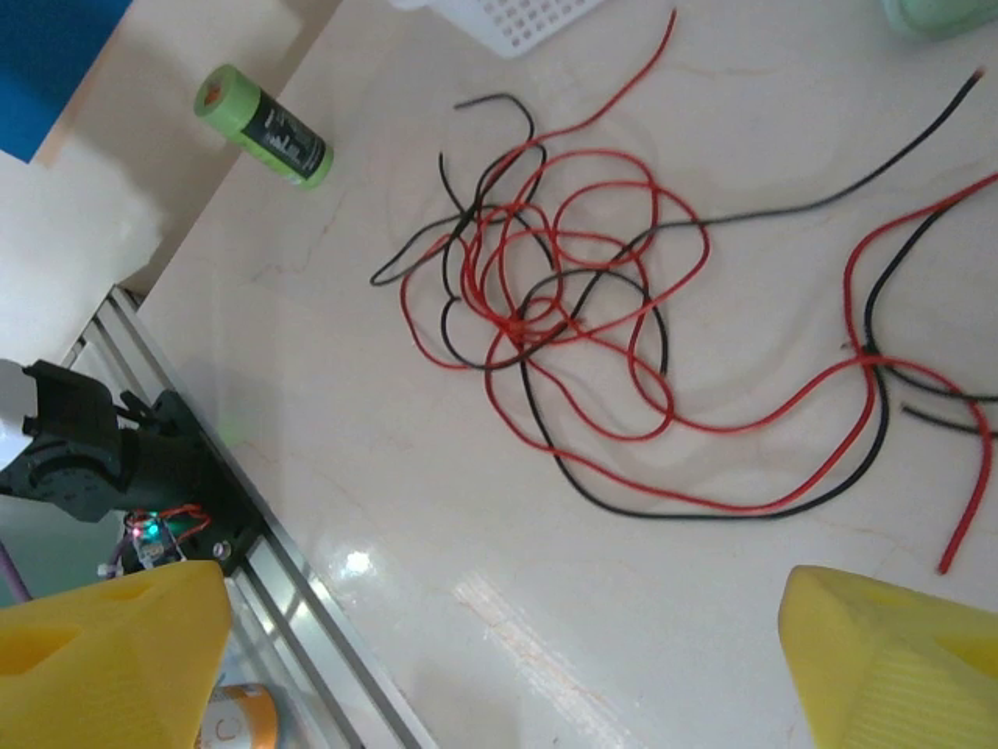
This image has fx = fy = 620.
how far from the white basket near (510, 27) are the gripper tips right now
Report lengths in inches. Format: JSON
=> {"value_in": 17.0}
